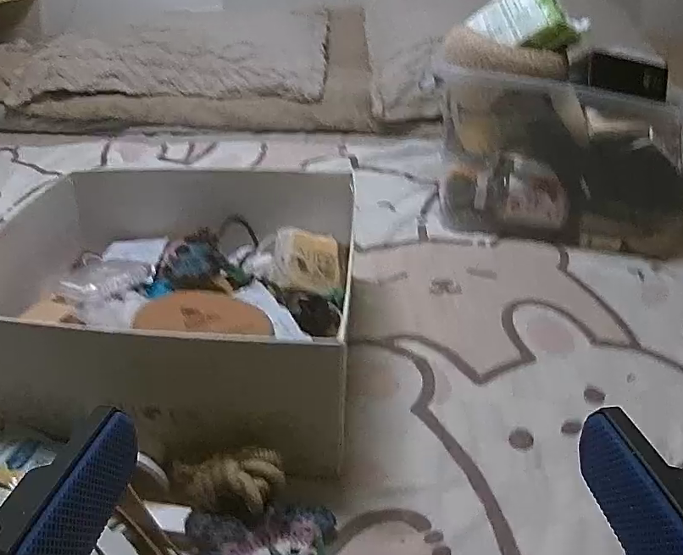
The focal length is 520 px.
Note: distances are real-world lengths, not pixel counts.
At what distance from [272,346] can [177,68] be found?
85.4cm

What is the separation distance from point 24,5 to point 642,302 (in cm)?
162.9

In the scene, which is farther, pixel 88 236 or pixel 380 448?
pixel 88 236

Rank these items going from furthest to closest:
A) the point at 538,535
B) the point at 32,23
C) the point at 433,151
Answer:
the point at 32,23
the point at 433,151
the point at 538,535

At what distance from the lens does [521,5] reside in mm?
534

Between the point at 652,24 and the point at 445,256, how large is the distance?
1.25 metres

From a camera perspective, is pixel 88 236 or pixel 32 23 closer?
pixel 88 236

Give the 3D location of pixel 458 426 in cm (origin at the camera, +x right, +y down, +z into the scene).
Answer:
(8.6, 11.1, 37.1)

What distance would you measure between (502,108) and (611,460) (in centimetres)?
54.5

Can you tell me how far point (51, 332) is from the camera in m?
0.28

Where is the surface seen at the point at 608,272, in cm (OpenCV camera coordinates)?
(31.3, -0.4, 55.7)

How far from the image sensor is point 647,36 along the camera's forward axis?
120.1cm

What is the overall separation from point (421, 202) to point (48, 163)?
62.9 cm

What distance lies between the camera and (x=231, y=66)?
953mm

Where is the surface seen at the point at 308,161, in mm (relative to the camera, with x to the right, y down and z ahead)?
(-51, -180, 798)

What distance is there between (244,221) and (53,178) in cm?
43.7

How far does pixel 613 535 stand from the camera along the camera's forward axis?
272 mm

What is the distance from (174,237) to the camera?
1.750 feet

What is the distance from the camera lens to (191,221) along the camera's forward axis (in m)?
0.52

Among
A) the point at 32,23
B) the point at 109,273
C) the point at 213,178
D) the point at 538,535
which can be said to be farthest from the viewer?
the point at 32,23

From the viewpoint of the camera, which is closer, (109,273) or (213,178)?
(109,273)

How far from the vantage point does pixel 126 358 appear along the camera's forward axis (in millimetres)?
283

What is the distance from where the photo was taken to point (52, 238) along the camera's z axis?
47.1 centimetres
